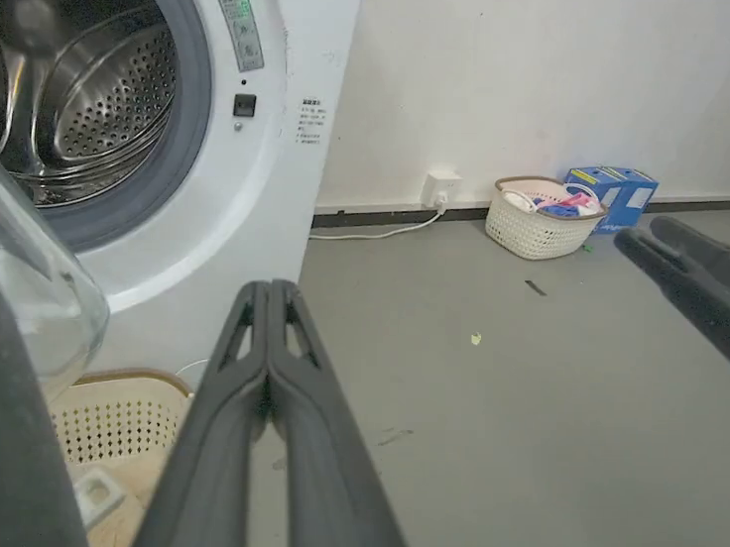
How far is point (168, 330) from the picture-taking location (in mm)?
563

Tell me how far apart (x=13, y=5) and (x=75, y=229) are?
0.41 meters

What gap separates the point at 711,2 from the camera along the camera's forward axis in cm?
142.9

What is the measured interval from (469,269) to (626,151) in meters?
0.70

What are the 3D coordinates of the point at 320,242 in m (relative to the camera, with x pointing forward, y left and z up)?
(1.267, 0.117, 0.081)

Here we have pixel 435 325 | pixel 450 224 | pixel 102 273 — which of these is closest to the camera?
pixel 102 273

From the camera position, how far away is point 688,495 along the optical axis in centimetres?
88.8

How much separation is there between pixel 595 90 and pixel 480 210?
44.0 centimetres

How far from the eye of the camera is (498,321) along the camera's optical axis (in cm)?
118.6

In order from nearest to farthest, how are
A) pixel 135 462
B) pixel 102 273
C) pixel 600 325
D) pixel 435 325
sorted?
pixel 102 273 → pixel 135 462 → pixel 435 325 → pixel 600 325

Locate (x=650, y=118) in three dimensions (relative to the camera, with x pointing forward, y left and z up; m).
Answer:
(1.585, -0.850, 0.469)

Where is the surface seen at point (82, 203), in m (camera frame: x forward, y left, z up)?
(0.467, 0.294, 0.073)

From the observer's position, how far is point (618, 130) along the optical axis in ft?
5.12

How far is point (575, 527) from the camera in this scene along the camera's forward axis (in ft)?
2.56

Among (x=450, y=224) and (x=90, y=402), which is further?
(x=450, y=224)

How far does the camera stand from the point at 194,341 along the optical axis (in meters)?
0.59

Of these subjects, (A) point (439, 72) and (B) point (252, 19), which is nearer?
(B) point (252, 19)

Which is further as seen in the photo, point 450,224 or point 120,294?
point 450,224

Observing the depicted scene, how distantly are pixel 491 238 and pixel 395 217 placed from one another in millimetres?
328

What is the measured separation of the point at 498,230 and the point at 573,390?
0.58m

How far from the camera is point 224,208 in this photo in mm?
517

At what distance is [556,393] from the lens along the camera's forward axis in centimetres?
102.3

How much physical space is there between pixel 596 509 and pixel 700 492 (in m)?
0.22
